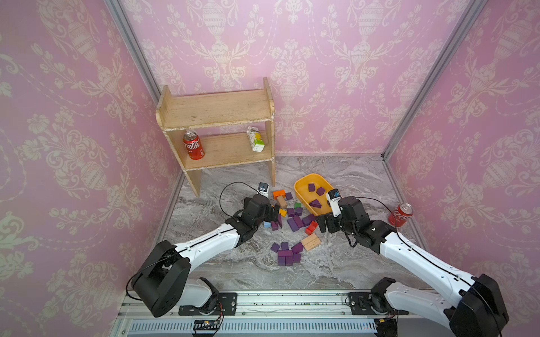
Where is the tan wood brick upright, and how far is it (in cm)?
(282, 203), 100.0 cm
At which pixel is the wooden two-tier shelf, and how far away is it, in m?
(221, 150), 0.959 m
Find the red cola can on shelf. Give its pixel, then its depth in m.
(191, 142), 0.839 m
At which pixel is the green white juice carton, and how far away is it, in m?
(255, 138), 0.925 m
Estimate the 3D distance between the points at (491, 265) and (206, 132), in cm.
127.9
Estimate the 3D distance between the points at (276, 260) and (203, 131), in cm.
76.4
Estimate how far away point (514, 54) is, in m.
0.605
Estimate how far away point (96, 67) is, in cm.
65.5
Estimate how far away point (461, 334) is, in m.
0.430
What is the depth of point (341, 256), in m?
0.866
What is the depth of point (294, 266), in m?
0.840
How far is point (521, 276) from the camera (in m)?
0.590
